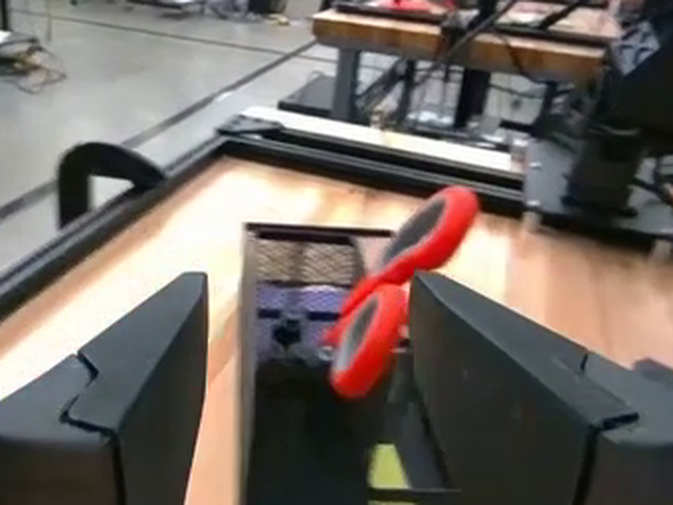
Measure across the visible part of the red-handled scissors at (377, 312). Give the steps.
Actual size ≈ 7.7 cm
Edges: (334, 386), (453, 187)
Apparent size = √((453 - 334)² + (386 - 187)²) = 232 px
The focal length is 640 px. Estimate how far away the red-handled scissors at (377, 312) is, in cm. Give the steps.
Depth = focal length × actual size / apparent size = 640 × 7.7 / 232 = 21.2 cm
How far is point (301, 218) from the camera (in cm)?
56.0
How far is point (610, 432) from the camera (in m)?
0.058
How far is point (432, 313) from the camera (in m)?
0.095
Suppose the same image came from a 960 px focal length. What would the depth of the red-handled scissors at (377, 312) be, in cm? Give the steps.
Depth = focal length × actual size / apparent size = 960 × 7.7 / 232 = 31.9 cm
